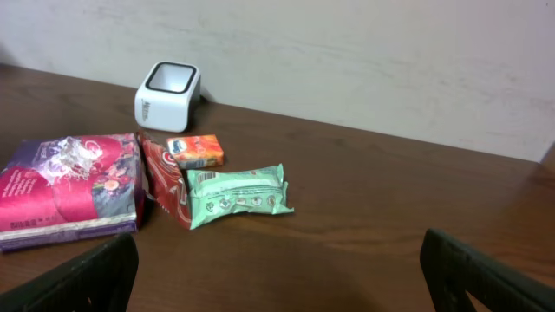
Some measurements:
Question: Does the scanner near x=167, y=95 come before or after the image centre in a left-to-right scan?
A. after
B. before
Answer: B

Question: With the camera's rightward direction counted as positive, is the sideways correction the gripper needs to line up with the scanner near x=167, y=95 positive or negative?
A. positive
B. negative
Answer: B

